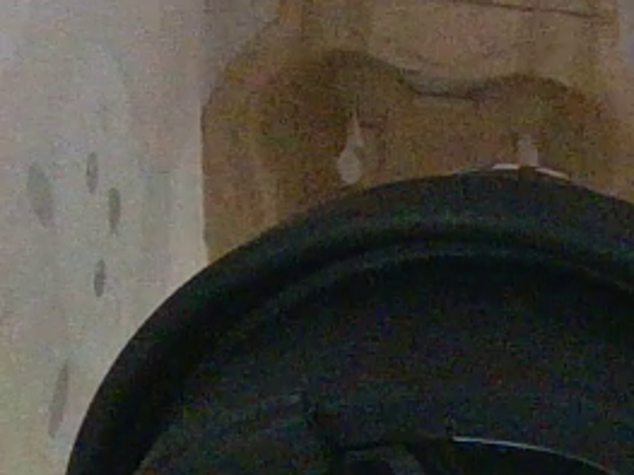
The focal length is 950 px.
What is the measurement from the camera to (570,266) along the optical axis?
8.0 centimetres

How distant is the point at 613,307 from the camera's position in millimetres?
80

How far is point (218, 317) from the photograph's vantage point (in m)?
0.088

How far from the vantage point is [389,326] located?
7.8 centimetres

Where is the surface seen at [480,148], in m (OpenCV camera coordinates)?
(0.034, -0.018, 0.192)

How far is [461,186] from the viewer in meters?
0.085

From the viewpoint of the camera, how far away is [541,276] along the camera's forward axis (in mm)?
82

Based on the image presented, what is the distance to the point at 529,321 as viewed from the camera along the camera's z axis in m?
0.076

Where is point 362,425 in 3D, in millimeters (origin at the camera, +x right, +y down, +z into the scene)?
(4, 14, 71)

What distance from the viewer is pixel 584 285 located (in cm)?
8.1

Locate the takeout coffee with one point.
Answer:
(454, 466)
